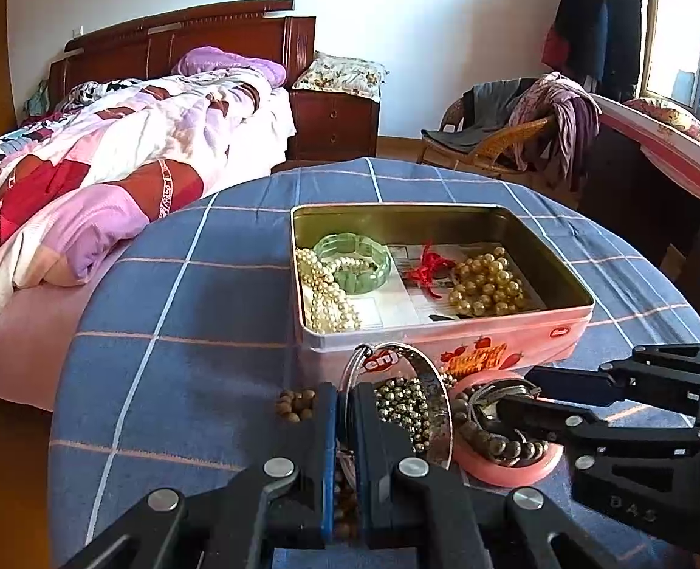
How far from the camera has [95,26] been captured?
1.78 meters

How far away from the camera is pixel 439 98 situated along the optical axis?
2.31 meters

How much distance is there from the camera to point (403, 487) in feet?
0.23

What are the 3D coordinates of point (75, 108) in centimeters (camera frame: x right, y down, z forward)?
(-158.4, -104.5, 155.8)

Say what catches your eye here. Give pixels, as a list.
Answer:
- red cord (428, 267)
- green bangle (355, 264)

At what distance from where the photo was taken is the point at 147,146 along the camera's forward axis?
74.5cm

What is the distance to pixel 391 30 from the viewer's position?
2.02 meters

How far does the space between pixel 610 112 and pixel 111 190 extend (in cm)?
171.6

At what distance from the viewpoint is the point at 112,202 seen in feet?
1.66

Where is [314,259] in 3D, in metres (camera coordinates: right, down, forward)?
(-0.025, -0.017, 0.265)

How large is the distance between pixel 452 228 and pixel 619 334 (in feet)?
0.59

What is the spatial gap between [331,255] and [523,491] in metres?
0.26

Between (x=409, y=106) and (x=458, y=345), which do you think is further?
(x=409, y=106)

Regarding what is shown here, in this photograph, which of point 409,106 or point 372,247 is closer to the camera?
point 372,247

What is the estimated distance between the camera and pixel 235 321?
243 mm

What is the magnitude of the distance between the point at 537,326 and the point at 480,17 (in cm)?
262.5

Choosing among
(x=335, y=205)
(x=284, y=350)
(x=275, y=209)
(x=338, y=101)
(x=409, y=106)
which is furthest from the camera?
(x=409, y=106)

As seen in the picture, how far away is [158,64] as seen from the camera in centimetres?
189.1
